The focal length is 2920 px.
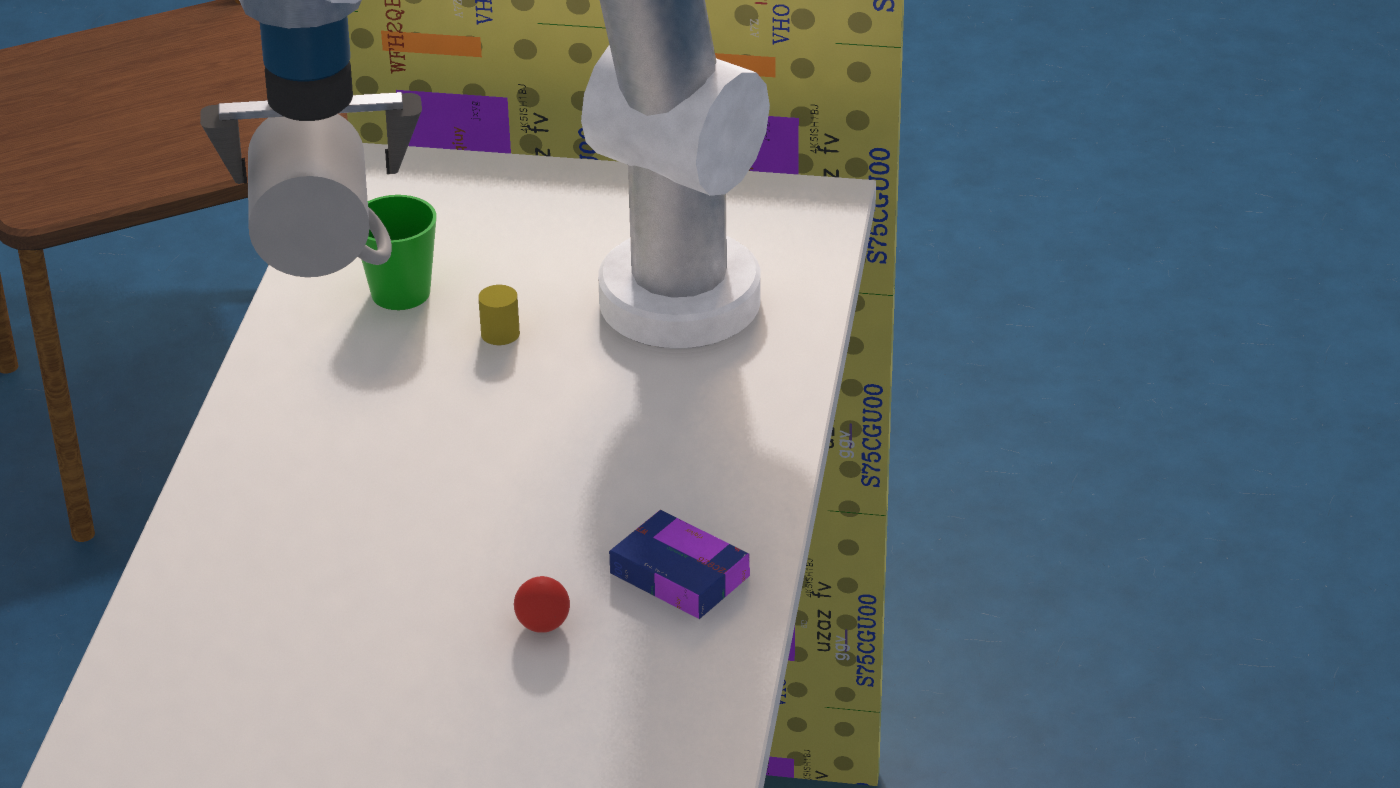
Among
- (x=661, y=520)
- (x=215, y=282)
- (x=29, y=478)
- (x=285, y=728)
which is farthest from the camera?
(x=215, y=282)

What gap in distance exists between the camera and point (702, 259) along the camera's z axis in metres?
2.407

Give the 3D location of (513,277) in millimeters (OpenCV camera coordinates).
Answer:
(-160, -100, 2510)

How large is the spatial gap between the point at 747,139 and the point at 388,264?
1.061 ft

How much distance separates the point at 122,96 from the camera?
352.4 centimetres

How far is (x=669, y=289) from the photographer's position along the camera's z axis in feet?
7.936

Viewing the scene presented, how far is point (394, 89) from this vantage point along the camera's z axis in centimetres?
276.6

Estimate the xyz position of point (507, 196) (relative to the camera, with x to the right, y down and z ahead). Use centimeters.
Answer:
(-17.2, -17.6, 261.0)

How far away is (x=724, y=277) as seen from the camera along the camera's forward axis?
2444mm

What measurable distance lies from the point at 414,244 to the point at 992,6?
7.585 ft

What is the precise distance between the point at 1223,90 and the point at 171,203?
1739mm

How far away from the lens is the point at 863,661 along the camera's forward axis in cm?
311.6

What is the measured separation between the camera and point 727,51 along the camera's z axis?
8.808ft

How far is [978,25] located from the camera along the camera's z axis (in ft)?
14.874

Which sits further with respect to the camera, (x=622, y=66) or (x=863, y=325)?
(x=863, y=325)

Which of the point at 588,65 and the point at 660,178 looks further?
the point at 588,65

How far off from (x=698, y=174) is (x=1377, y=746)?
134.4 cm
